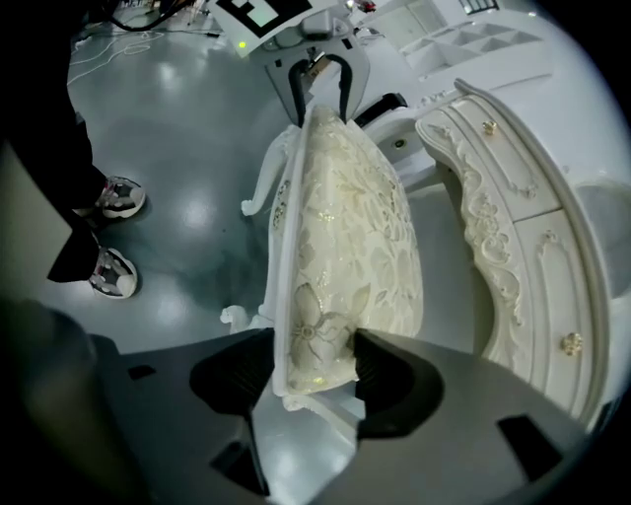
Is pixel (203, 268) more in the foreground than pixel (358, 278)? (Y/N) Answer: N
What's the camera depth reading for pixel (334, 193) (mm)? Answer: 101 millimeters
Report the depth value at pixel (229, 188). [mm] Answer: 463 millimeters
Give me the range from the camera to pixel (307, 364). [mm] Answer: 78 millimeters
Which object lies further away from the lens, pixel (318, 241) or pixel (407, 179)? Answer: pixel (407, 179)
Give the 3D distance separating pixel (318, 241) and pixel (334, 193). [mm] Answer: 38 millimeters
I'm wondering how far pixel (229, 188) is from pixel (307, 364). [mm] Answer: 577 millimeters
